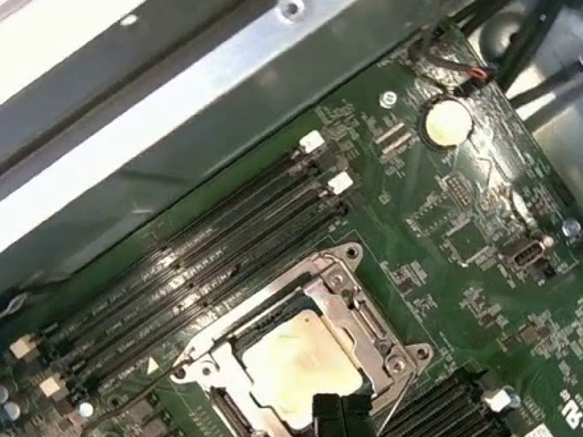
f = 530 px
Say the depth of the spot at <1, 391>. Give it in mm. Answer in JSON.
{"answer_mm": 228}
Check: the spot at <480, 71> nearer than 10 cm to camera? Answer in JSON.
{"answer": false}
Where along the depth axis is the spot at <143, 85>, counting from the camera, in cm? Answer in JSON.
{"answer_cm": 8.3}
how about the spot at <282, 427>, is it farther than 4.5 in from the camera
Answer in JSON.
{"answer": true}
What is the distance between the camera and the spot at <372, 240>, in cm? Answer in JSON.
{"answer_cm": 23.2}
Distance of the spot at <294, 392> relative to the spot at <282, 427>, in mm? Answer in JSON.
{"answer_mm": 16}
